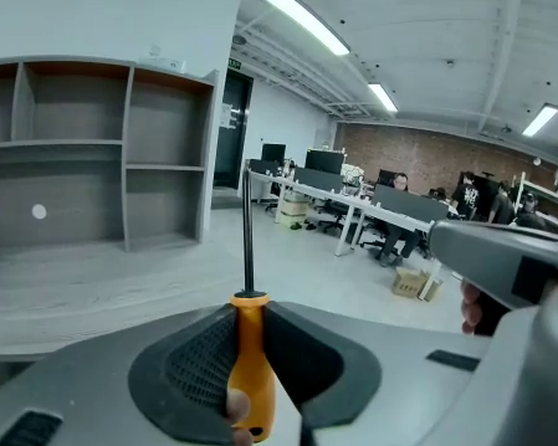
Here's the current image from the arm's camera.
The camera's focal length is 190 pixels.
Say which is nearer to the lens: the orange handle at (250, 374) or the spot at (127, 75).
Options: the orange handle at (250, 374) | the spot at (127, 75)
the orange handle at (250, 374)
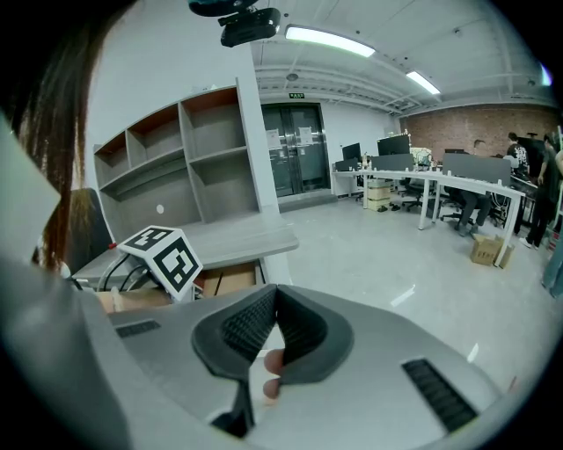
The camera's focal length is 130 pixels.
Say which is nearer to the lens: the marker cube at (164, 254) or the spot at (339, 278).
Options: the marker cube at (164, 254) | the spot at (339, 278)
the marker cube at (164, 254)
